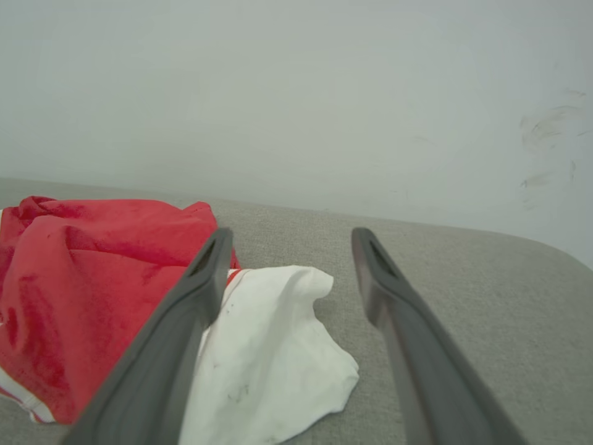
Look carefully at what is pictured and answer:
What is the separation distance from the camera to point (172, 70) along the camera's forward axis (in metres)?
0.508

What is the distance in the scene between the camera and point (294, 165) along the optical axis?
56.7cm

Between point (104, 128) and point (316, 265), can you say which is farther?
point (104, 128)

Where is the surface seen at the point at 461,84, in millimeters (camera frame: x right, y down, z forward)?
(256, -215, 466)

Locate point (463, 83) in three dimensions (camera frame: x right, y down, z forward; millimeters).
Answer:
(259, -216, 465)

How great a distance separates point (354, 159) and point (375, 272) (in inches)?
19.17

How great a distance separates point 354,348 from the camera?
0.719 ft

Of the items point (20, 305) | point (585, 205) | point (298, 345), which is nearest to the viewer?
point (20, 305)

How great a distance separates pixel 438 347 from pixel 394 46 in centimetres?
50.0

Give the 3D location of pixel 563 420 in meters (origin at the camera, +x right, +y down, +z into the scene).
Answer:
(0.172, 0.128, 0.188)

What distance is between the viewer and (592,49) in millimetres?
419

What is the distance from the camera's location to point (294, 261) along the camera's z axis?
0.298 m

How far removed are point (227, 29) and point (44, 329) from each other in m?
0.478

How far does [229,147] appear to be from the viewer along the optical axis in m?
0.565

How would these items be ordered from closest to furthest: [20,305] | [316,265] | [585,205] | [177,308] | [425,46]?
[177,308], [20,305], [316,265], [425,46], [585,205]

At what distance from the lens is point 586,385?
211mm

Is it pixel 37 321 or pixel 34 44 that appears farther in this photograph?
pixel 34 44

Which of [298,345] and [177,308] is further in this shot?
[298,345]

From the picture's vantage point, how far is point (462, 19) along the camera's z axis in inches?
16.69

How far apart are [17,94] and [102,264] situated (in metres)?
0.628

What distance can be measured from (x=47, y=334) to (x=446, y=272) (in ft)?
1.079

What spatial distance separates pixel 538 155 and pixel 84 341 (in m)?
0.651

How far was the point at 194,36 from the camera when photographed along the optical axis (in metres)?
0.477
